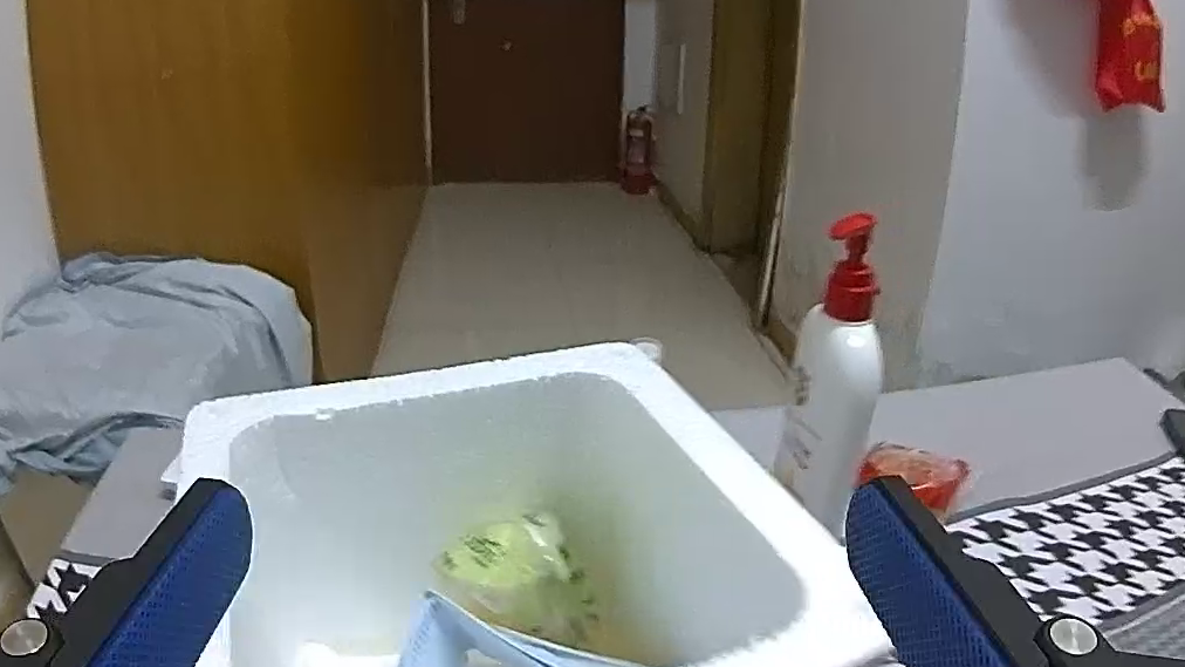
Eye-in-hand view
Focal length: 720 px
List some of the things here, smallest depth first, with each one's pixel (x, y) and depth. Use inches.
- green plastic package: [520, 573]; 10.1 in
- white pump bottle: [838, 360]; 13.4 in
- red plastic package: [935, 480]; 15.9 in
- red fire extinguisher: [637, 177]; 148.3 in

